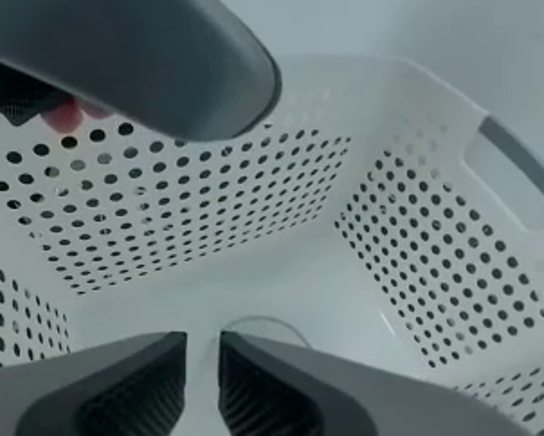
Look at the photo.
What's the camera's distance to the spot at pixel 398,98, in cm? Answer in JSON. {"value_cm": 22.0}
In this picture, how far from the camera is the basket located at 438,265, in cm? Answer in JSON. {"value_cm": 23.1}
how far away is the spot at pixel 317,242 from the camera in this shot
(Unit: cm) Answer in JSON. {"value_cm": 32.8}
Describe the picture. A gripper with dark ridged fingers is held over an empty white perforated plastic basket, with another dark grey object reaching in from the upper left.
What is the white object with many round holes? a plastic basket
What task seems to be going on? reaching into an empty laundry basket
